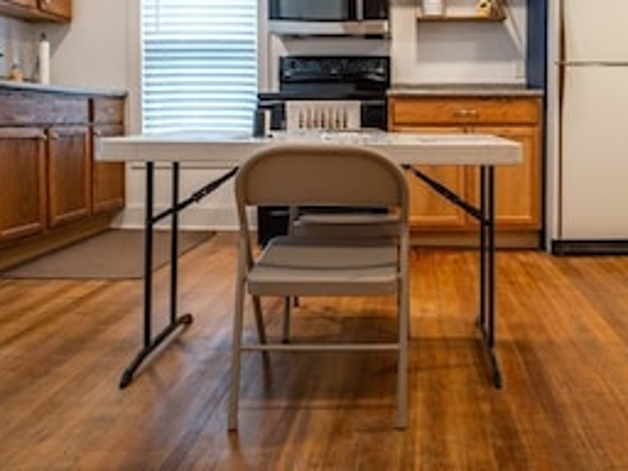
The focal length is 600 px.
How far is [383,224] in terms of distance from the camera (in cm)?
210

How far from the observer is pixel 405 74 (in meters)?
4.23

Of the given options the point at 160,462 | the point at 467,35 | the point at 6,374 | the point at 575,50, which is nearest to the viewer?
the point at 160,462

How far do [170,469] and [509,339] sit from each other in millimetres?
1269

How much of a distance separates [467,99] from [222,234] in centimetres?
200

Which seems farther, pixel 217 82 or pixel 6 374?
pixel 217 82

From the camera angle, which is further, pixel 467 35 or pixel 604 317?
pixel 467 35

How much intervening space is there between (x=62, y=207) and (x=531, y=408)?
3185 mm

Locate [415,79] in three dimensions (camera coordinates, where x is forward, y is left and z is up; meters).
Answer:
(4.22, -0.76, 1.15)

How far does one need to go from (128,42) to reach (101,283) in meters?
2.06

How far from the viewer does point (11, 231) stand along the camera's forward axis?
360 centimetres

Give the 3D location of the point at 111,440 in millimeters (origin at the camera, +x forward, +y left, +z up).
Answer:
(1831, 490, -506)

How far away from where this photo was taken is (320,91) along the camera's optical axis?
4082mm

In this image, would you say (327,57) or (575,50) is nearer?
(575,50)

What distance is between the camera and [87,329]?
273 centimetres

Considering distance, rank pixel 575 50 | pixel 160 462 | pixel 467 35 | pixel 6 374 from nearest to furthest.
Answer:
pixel 160 462, pixel 6 374, pixel 575 50, pixel 467 35

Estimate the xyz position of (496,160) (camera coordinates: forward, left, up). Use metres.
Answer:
(1.64, -0.53, 0.22)

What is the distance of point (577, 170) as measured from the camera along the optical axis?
3.45m

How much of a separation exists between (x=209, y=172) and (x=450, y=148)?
3112mm

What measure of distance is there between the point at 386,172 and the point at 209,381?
1000mm

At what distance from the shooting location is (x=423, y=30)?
4.13 meters

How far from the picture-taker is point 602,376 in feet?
6.33

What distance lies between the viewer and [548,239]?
3.64 metres
